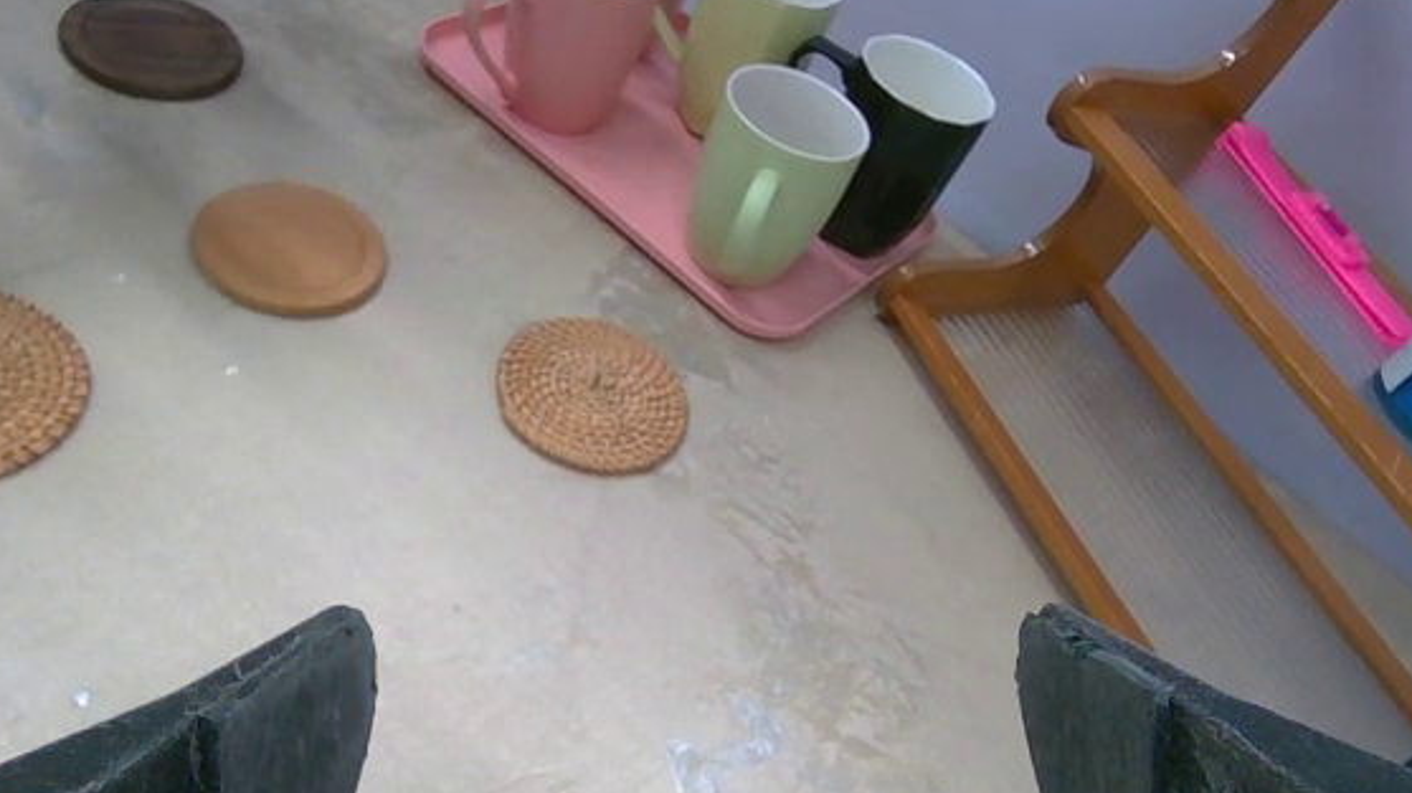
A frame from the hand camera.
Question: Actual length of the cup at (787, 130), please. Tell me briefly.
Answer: It's about 12.4 cm long.

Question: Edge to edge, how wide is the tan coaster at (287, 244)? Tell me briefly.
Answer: Something like 8.8 cm.

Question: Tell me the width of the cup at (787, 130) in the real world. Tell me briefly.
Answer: About 7.3 cm, judging by the image.

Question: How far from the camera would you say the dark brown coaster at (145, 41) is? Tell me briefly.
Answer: 59.1 cm or so.

